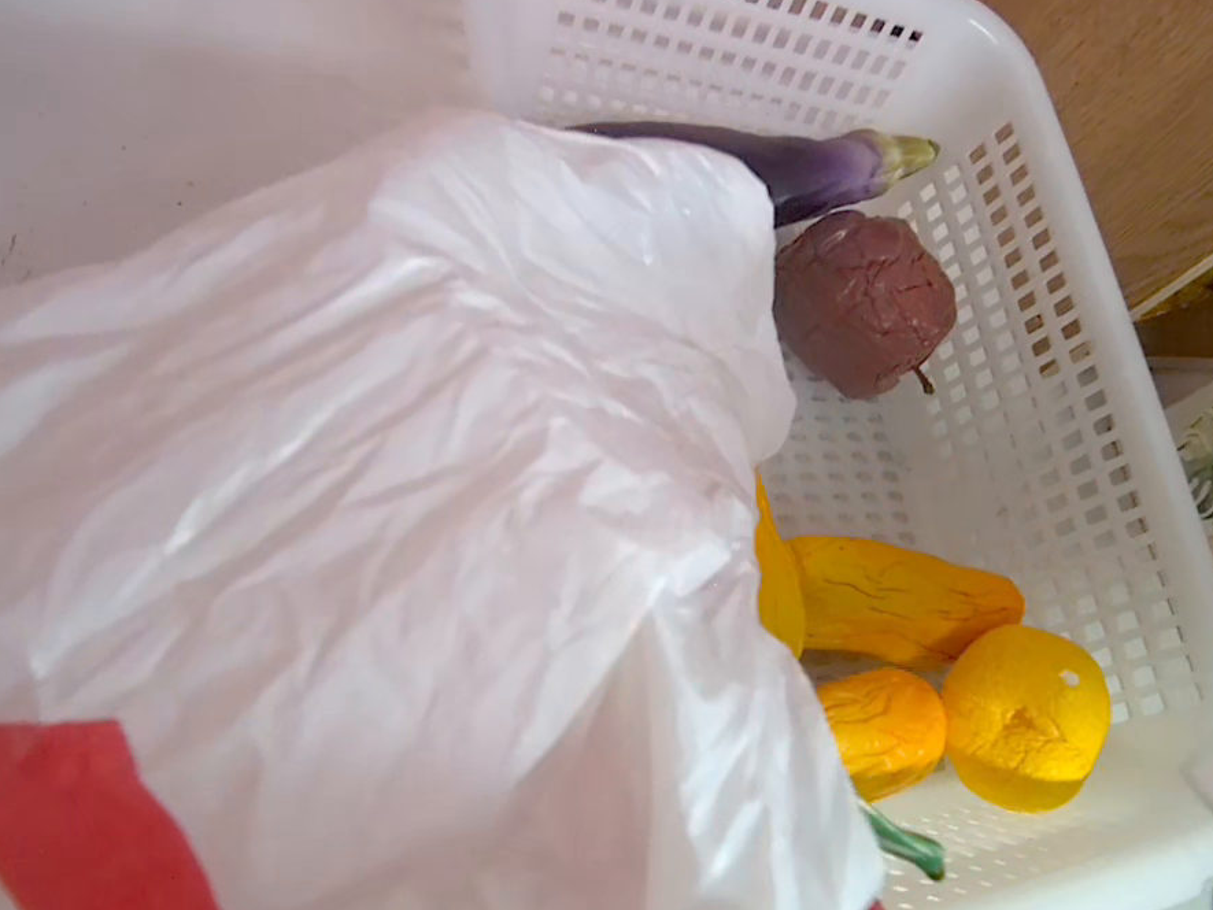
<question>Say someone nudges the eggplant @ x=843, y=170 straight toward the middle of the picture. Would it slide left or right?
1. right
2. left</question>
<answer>2</answer>
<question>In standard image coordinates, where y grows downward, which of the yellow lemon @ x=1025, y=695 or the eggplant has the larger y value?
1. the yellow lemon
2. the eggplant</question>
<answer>1</answer>
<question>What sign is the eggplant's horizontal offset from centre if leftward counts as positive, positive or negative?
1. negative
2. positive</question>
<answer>1</answer>
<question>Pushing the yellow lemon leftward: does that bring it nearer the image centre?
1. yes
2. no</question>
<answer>1</answer>
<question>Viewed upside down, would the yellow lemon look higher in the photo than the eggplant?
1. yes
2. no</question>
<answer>1</answer>
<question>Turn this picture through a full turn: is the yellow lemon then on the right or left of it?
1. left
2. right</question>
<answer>2</answer>
